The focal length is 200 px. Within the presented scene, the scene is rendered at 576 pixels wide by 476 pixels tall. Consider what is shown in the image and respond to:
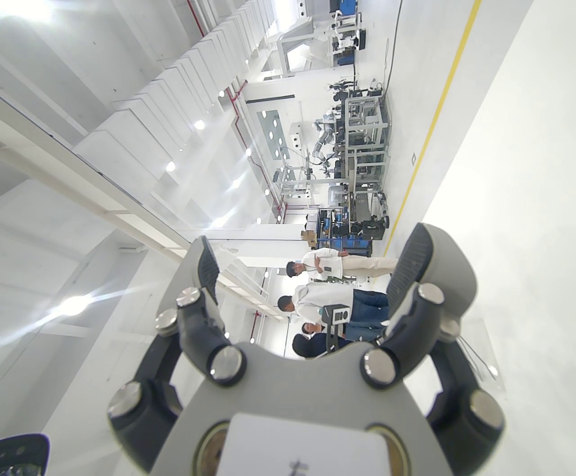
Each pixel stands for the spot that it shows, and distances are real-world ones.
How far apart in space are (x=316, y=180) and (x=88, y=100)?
20.595ft

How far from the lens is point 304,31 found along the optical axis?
10.655m

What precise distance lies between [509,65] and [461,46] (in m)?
1.994

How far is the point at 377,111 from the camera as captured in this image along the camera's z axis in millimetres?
3984

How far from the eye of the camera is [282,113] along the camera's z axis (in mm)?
10703

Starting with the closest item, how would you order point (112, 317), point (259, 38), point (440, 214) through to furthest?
1. point (440, 214)
2. point (112, 317)
3. point (259, 38)

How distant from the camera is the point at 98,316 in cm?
584.4

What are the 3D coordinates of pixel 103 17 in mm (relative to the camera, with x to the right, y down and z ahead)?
(-5180, -5256, 5059)

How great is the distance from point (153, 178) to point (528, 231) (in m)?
7.149

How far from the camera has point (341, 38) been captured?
8.022 m

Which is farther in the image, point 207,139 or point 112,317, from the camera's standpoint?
point 207,139

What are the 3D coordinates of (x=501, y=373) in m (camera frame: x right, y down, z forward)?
(0.265, 0.204, 0.270)

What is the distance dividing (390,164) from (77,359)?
922.1 centimetres

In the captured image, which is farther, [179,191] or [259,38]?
[259,38]

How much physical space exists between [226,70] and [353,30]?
5.554 metres

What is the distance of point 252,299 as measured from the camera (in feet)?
27.521

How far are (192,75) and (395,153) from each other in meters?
8.132

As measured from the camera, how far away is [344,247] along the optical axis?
581.6 cm

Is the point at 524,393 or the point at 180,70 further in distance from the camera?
the point at 180,70

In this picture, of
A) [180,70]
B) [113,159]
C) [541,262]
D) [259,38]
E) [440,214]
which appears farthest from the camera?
[259,38]

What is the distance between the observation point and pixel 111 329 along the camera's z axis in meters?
5.921

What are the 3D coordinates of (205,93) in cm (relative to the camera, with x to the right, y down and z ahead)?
(-397.7, -515.6, 799.0)

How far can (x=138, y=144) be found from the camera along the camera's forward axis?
5391 millimetres
